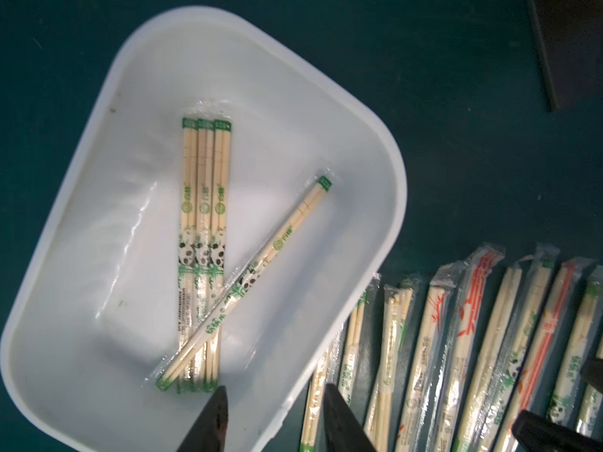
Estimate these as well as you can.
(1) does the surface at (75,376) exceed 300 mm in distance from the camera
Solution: no
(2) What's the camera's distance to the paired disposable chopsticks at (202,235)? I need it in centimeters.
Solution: 18.7 cm
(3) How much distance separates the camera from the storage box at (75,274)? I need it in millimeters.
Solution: 163 mm
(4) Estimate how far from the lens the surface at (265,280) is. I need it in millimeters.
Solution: 200 mm
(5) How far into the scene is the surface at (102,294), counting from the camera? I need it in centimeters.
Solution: 18.2 cm
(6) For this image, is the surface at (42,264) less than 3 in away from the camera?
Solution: no
